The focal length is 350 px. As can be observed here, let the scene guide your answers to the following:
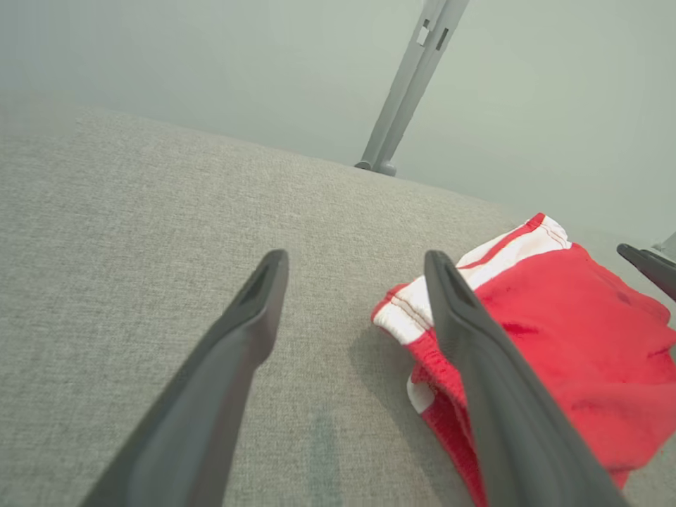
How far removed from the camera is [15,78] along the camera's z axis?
1.651 ft

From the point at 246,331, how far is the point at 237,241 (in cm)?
15.0

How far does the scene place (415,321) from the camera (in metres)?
0.156

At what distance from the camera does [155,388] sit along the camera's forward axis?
145mm

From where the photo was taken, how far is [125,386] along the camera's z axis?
0.141 m

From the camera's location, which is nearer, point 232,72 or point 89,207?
point 89,207

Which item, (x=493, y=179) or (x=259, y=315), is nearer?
(x=259, y=315)

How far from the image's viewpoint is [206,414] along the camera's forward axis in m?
0.062

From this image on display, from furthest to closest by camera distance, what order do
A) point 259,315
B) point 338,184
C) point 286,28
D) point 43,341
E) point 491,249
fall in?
point 286,28 → point 338,184 → point 491,249 → point 43,341 → point 259,315

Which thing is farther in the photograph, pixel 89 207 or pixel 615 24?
pixel 615 24

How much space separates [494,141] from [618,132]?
29.5 cm

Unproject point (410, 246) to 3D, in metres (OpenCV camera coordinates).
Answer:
(0.059, -0.006, 0.275)

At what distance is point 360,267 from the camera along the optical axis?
23.7 cm

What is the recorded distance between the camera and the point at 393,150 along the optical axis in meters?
0.688

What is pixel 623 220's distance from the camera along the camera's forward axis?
0.917 m

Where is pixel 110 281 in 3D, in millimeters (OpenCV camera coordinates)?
(-113, 14, 171)

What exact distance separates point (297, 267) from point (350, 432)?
9.9 centimetres

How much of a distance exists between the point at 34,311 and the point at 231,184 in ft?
0.479

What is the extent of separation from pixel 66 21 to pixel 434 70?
572 millimetres

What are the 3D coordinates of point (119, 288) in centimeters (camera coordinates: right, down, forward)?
(-10.7, 1.7, 17.0)

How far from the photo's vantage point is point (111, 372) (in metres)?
0.143

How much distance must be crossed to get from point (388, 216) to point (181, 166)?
0.172 meters

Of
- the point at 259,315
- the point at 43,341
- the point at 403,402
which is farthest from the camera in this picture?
the point at 403,402
